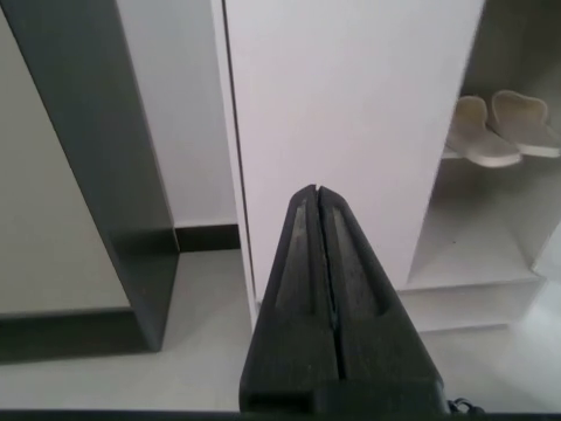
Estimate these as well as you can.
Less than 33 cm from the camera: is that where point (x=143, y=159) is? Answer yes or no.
no
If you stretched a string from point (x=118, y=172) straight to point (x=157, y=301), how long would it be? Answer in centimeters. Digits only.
25.7
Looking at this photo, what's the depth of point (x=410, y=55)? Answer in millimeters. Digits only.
377
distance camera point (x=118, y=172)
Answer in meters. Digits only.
0.538
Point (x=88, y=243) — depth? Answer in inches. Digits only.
19.4
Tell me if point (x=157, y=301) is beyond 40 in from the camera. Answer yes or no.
no
